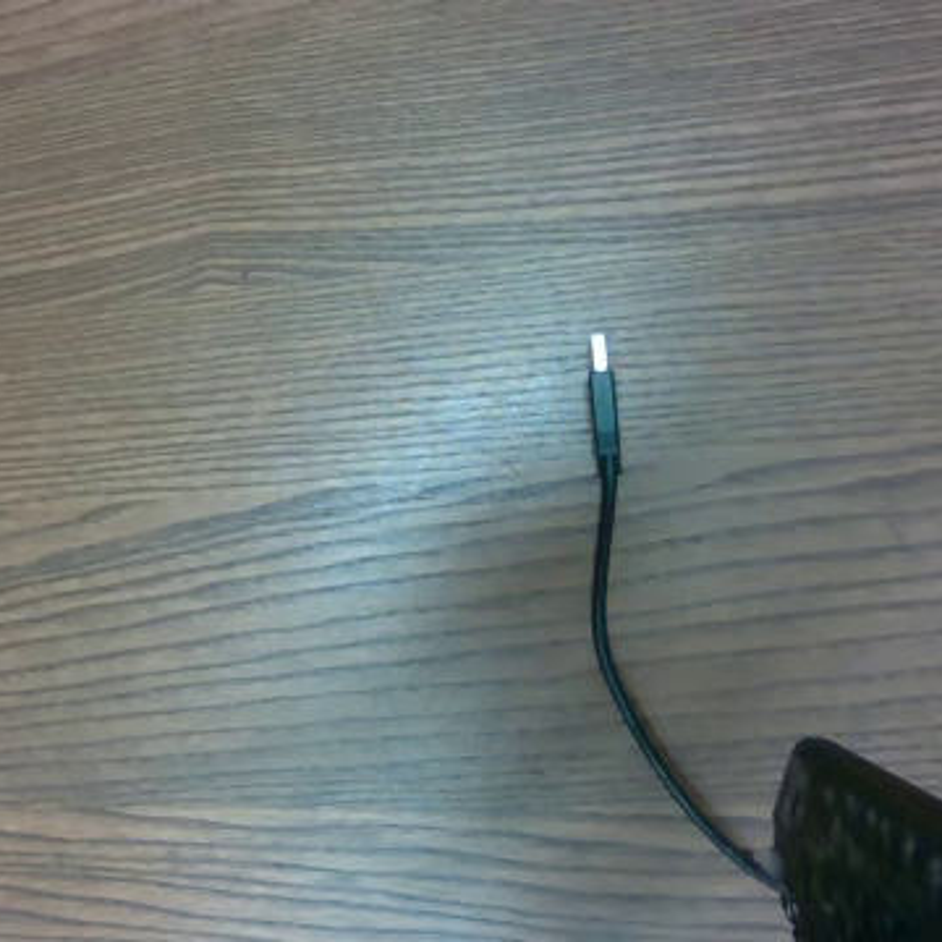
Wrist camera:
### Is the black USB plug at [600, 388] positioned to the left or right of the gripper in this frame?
Right

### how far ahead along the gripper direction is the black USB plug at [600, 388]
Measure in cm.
20.9 cm

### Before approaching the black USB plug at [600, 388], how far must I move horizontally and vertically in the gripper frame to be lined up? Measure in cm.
Right 7.9 cm, then down 2.7 cm

